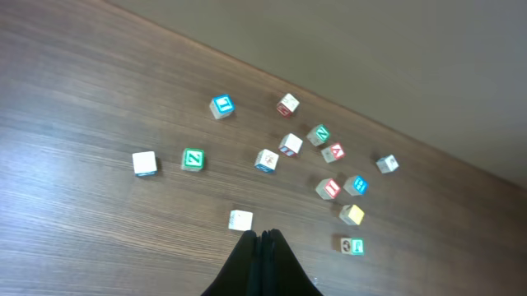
[request] Judging by the image, how wide do you think the green-topped cube at pixel (193, 161) is? [centimeters] Tell me briefly.
[reply] Around 3.5 cm across.
[request] Of the two, the green-topped cube at pixel (193, 161) and the yellow-topped cube at pixel (352, 214), which is closest to the camera? Answer in a sentence.
[reply] The green-topped cube is closest.
[request] How far away from the viewer does the red-faced cube at pixel (288, 104) sit? [centimeters] Tell me briefly.
[reply] Estimated at 53.2 cm.
[request] Calculate the distance from the green-topped cube at pixel (193, 161) to the red-faced cube at pixel (288, 104). [centimeters] Tell me briefly.
[reply] Around 22.2 cm.
